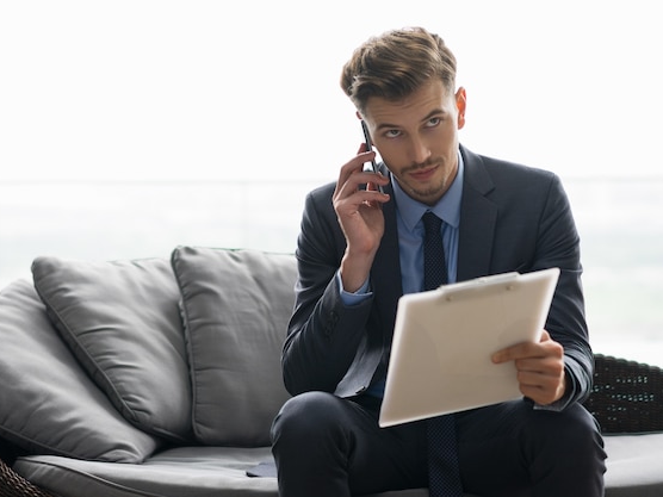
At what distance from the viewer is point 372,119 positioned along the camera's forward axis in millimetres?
2238

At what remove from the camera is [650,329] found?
27.8 ft

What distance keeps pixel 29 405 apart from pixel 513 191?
1.20 m

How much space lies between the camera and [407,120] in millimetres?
2180

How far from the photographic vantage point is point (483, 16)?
20.8 feet

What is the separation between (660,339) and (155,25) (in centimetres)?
433

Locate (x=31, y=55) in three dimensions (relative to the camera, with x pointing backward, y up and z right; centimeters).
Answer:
(-641, 115, -179)

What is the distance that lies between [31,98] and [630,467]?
506 centimetres

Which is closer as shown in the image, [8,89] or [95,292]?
[95,292]

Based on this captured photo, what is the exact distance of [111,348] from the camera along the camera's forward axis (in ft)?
9.02

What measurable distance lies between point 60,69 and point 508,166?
466cm

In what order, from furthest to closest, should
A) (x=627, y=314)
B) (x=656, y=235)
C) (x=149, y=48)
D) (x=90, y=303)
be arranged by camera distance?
(x=627, y=314) → (x=656, y=235) → (x=149, y=48) → (x=90, y=303)

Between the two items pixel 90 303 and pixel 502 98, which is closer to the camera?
pixel 90 303

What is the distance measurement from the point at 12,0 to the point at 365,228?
4.78 metres

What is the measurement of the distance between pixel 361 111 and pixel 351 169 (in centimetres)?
13

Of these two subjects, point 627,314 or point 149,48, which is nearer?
point 149,48

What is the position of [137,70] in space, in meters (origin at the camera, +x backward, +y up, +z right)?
(-6.53, 1.08, -1.18)

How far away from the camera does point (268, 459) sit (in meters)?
2.58

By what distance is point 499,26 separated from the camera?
6397 mm

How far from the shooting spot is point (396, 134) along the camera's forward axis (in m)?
2.22

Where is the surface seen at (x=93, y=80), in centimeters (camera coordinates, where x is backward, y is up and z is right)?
(-654, 102, -145)

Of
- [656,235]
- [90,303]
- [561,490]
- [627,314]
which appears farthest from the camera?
[627,314]

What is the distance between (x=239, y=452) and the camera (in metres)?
2.72
